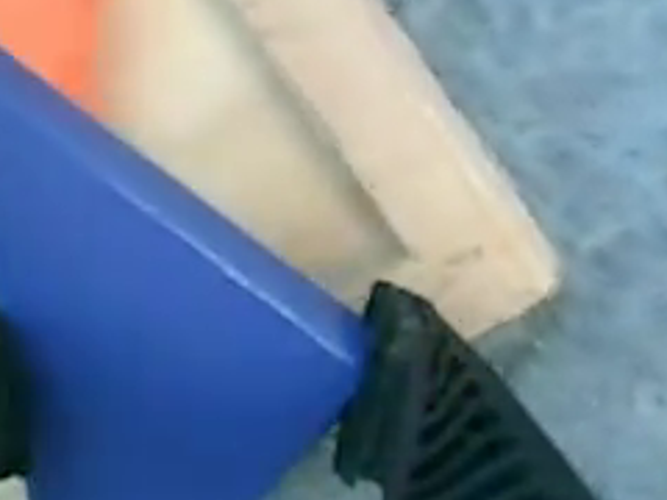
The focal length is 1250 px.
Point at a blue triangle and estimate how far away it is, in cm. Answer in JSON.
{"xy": [187, 362], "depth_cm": 11.5}
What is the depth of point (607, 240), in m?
0.13
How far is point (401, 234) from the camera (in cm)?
12.3
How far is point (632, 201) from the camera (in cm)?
12.5
